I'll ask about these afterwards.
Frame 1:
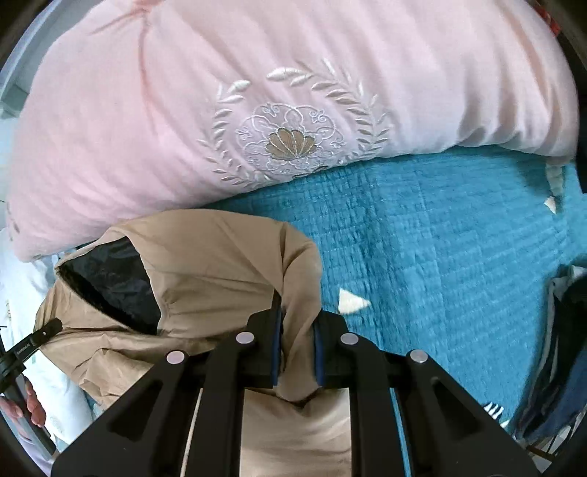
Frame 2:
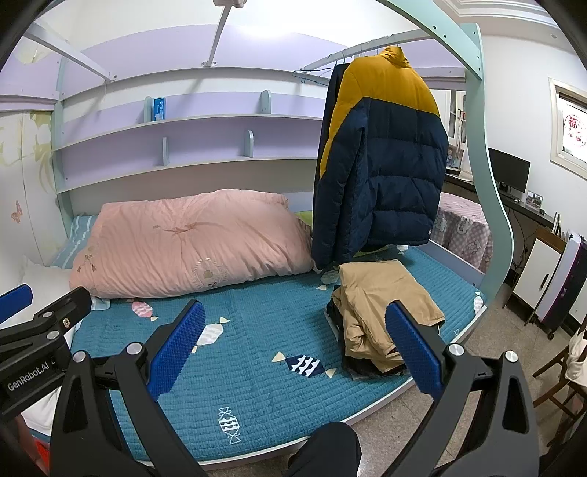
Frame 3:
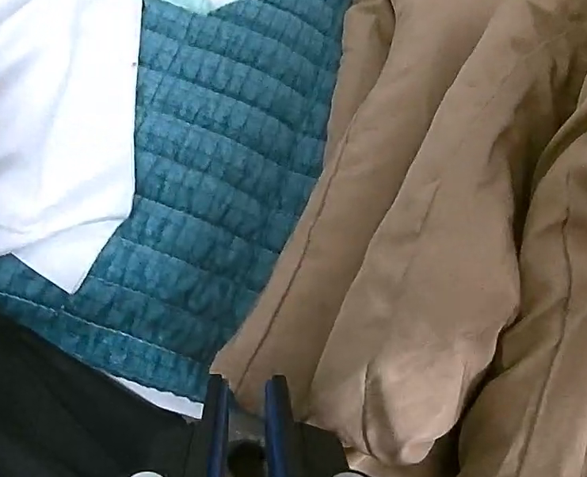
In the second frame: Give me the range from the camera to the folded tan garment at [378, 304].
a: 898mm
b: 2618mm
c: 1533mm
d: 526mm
d
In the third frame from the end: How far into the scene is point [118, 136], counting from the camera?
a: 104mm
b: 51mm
a
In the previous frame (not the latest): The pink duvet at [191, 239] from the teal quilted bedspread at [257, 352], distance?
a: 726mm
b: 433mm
b
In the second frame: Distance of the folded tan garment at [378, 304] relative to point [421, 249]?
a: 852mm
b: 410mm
a
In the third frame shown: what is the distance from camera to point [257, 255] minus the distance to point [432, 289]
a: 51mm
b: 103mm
b
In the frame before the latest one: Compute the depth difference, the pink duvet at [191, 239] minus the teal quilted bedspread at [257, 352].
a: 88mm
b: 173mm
b
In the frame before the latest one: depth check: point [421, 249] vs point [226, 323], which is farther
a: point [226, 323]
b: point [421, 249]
b
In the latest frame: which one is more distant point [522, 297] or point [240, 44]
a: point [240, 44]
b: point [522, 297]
a
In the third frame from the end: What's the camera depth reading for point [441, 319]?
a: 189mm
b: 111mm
a
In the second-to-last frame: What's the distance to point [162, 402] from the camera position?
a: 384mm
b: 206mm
a
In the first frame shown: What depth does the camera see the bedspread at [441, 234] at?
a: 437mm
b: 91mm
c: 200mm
c
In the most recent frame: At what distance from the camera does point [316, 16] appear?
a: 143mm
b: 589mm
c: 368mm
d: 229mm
d
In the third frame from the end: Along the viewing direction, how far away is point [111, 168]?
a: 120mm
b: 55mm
a
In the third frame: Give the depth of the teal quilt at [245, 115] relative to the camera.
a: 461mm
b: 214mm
b
